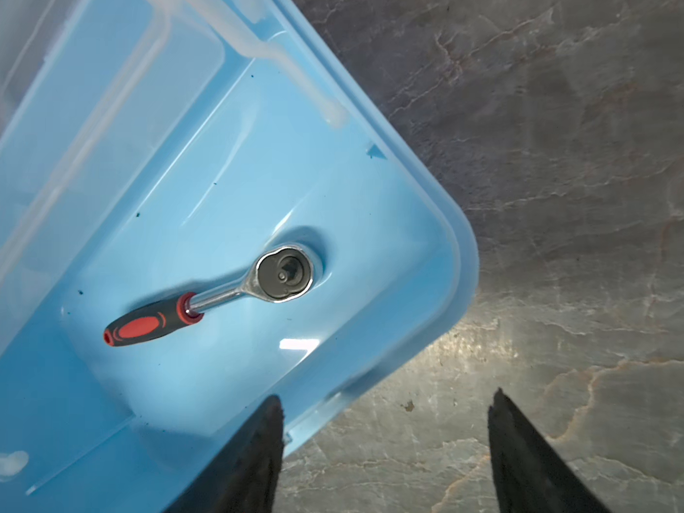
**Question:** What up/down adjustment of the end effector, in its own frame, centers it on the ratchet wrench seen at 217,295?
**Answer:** Shift 2.7cm down.

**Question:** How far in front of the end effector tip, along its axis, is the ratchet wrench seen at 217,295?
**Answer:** Close to 9.0cm.

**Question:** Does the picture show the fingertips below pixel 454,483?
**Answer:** No.

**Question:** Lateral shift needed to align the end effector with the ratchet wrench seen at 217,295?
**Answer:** Probably 9.6cm left.

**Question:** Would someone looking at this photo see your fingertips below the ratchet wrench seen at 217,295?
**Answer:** Yes.

